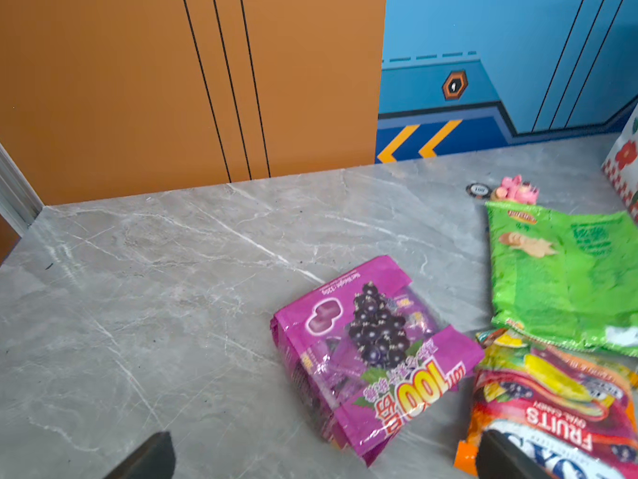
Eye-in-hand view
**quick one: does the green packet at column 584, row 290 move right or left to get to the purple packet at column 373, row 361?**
left

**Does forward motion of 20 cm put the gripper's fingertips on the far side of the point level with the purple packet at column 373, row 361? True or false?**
true

